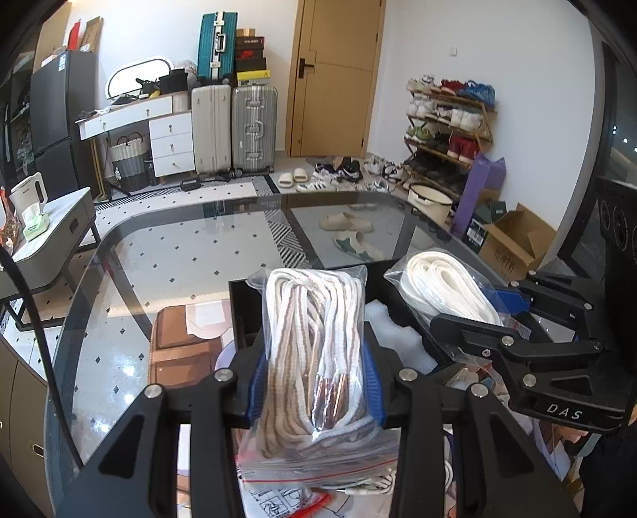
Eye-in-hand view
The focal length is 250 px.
Q: camera to point (406, 392) distance pls
Answer in centimeters. Round it.
A: ~7 centimetres.
Q: camera to point (464, 154) distance pls
Answer in centimeters. Round it.
A: ~121 centimetres.
Q: camera to point (270, 119) distance pls
Answer in centimeters. Round it.
A: ~158 centimetres.
Q: camera to point (301, 136) distance pls
Answer in centimeters. Round it.
A: ~221 centimetres.
Q: camera to point (509, 230) distance pls
Answer in centimeters. Round it.
A: ~107 centimetres.
Q: camera to point (470, 359) distance pls
Answer in centimeters. Round it.
A: ~12 centimetres.
Q: From where this photo was taken, how far away is point (285, 304) (centimeters)? Round it.
A: ~11 centimetres.
